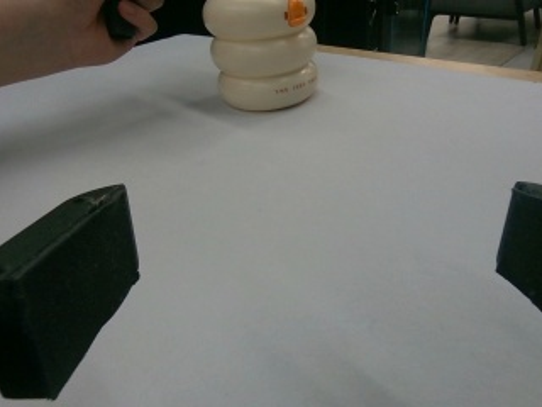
Could you tell me how far apart point (473, 202) and point (214, 350) really are? Answer in centimeters.

16.6 centimeters

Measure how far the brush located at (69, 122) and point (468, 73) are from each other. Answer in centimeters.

I can't find the brush in this picture.

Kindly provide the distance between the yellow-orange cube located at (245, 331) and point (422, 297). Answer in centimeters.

This image doesn't seem to have a yellow-orange cube in it.

